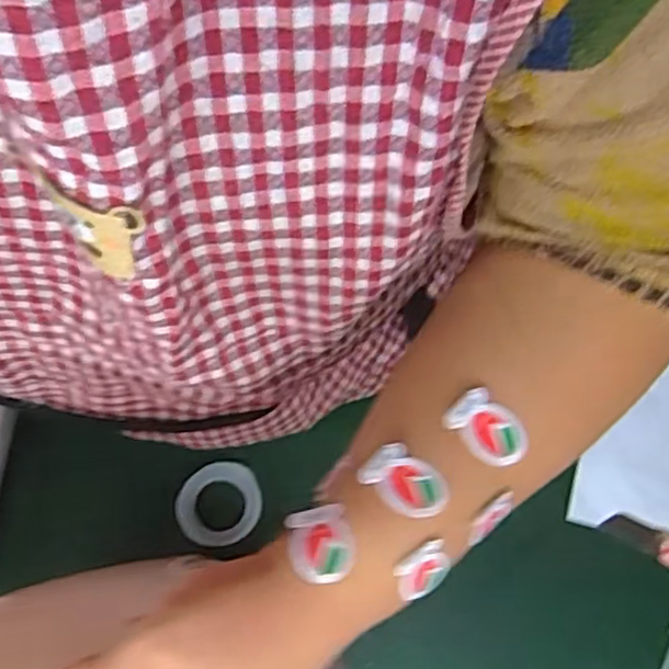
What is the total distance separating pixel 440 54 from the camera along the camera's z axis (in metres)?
0.207

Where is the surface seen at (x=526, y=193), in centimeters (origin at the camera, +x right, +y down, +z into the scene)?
(7.4, -5.2, 29.1)

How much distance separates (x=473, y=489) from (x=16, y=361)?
234mm

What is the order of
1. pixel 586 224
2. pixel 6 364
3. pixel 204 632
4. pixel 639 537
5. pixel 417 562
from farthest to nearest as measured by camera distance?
1. pixel 639 537
2. pixel 6 364
3. pixel 586 224
4. pixel 417 562
5. pixel 204 632

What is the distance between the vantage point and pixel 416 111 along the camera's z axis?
225mm

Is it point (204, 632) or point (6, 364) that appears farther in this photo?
point (6, 364)

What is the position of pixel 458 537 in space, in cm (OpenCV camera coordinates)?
(4.6, 7.6, 26.0)

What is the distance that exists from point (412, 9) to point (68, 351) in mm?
225

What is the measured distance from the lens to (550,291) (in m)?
0.285

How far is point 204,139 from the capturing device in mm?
229

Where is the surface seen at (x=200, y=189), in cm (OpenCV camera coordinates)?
(-4.3, -4.4, 24.3)

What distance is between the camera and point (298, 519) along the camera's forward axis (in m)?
0.255

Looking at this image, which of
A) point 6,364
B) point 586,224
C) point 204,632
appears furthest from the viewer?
point 6,364

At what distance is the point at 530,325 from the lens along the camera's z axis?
283mm

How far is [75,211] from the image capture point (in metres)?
0.216

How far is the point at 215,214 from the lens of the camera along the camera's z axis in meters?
0.252

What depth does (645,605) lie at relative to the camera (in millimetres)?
501

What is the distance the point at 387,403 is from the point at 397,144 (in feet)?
0.338

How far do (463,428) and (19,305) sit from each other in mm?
192

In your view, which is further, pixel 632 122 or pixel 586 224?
pixel 586 224

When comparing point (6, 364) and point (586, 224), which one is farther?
point (6, 364)

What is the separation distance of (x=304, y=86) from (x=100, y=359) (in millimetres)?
183

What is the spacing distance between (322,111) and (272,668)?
0.174 m
